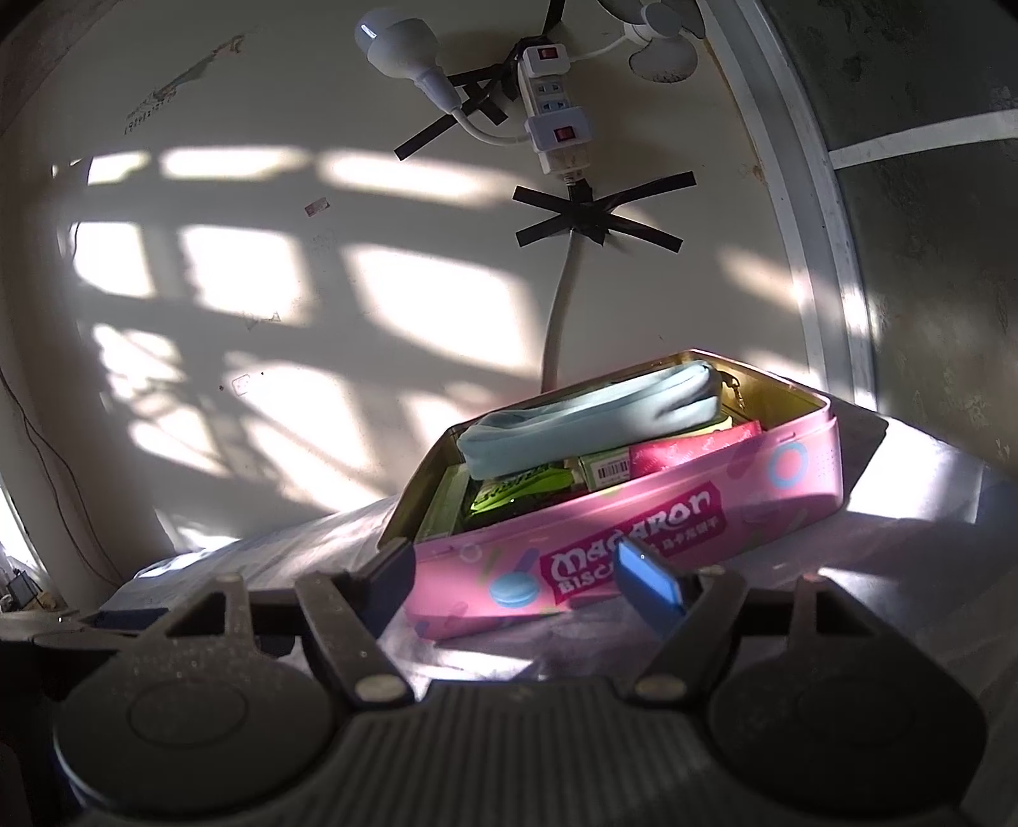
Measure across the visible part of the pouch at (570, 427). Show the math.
Actual size ≈ 21.4 cm
Endpoints: (462, 455), (721, 388)
Apparent size = √((721 − 462)² + (455 − 388)²) = 268 px
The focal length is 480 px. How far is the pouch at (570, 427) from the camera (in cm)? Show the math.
Distance from the camera = focal length × actual size / apparent size = 480 × 21.4 / 268 = 38.3 cm
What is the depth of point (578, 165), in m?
0.472
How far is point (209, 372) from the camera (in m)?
0.572
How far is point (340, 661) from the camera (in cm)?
6.2
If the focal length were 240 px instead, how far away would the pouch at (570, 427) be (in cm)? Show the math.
Distance from the camera = focal length × actual size / apparent size = 240 × 21.4 / 268 = 19.2 cm
